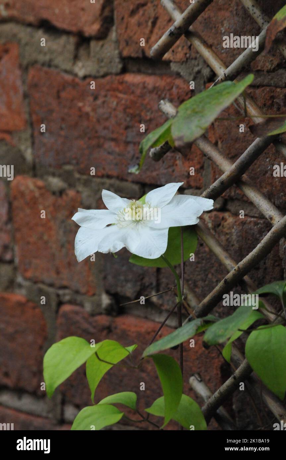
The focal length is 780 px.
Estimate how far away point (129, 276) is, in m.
0.696
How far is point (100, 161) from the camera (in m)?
0.698
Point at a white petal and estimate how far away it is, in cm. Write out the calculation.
Pixel: (178, 213)
Opposite edges: (147, 225), (199, 205)
Apparent span = sqrt((199 - 147)^2 + (225 - 205)^2) = 56 px
Actual span ≈ 3.5 cm
Distance from the camera = focal length * actual span / apparent span = 780 * 3.5 / 56 = 48.8 cm
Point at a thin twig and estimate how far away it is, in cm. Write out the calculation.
Pixel: (146, 298)
Opposite edges: (119, 306), (173, 288)
Apparent span = sqrt((173 - 119)^2 + (306 - 288)^2) = 57 px
Actual span ≈ 3.9 cm
Distance from the camera = focal length * actual span / apparent span = 780 * 3.9 / 57 = 53.4 cm
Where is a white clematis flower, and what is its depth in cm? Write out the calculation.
Pixel: (137, 222)
Opposite edges: (76, 239), (212, 201)
Apparent span = sqrt((212 - 76)^2 + (239 - 201)^2) = 141 px
Actual span ≈ 8.9 cm
Distance from the camera = focal length * actual span / apparent span = 780 * 8.9 / 141 = 49.2 cm
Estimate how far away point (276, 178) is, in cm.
57.6
